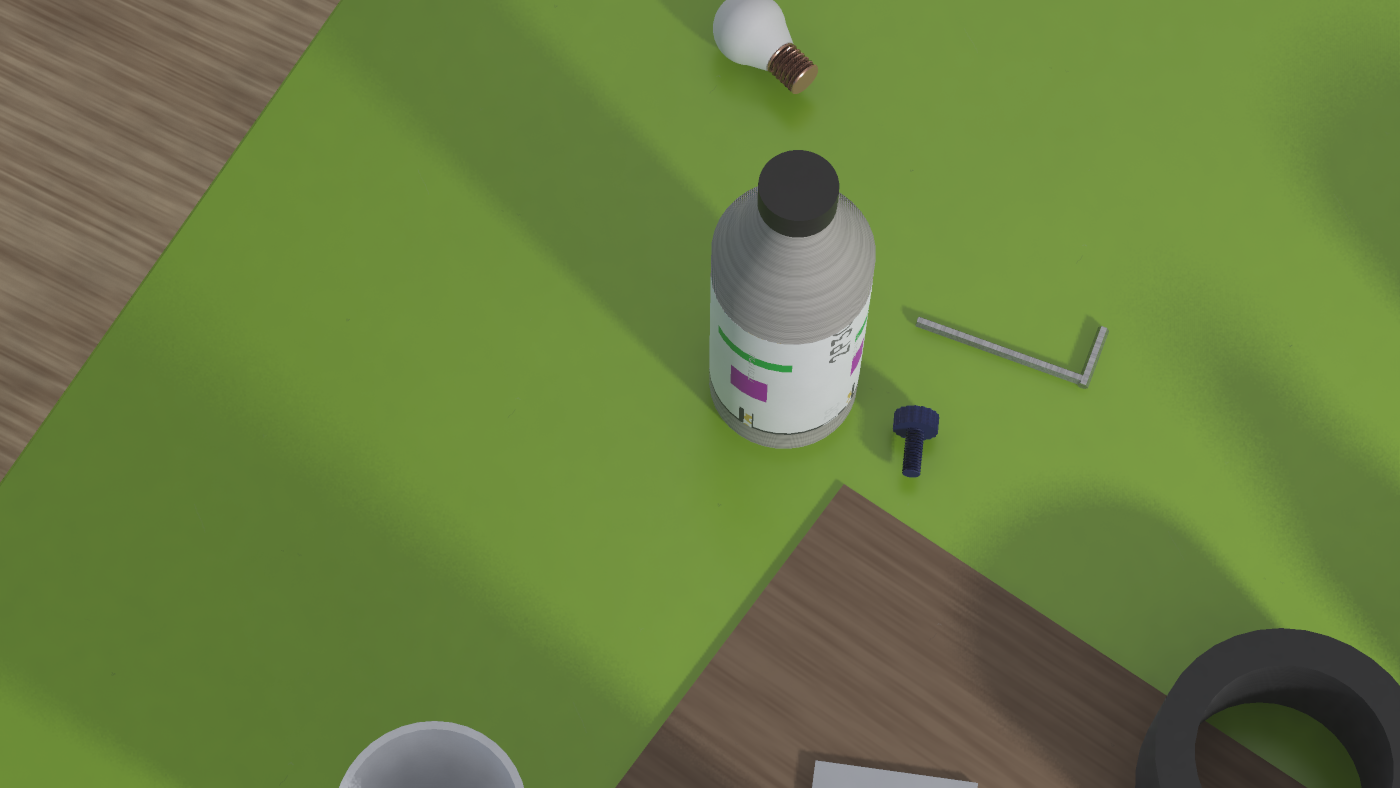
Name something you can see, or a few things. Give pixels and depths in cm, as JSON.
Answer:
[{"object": "hex key", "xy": [1023, 358], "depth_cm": 108.6}, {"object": "bulb", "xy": [762, 41], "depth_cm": 112.5}]

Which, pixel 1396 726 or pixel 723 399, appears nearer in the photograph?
pixel 1396 726

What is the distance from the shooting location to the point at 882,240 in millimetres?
1114

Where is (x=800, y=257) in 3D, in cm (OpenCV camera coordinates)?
(3.8, -5.1, 94.5)

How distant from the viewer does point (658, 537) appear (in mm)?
1056

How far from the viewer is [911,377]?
1087mm

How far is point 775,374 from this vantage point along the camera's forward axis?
1005 millimetres

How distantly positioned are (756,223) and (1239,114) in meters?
0.302

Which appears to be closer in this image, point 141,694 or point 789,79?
point 141,694

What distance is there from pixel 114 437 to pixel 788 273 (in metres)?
0.316

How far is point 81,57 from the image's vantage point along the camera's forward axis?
7.359 feet

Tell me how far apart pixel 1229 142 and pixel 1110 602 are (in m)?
0.230

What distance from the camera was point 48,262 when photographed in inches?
84.96

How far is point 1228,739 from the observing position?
3.340 ft

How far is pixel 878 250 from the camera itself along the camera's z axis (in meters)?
1.112

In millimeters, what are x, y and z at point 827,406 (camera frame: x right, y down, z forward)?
(53, 5, 1044)

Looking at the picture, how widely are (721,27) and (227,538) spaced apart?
315mm

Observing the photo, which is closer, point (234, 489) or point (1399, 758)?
point (1399, 758)
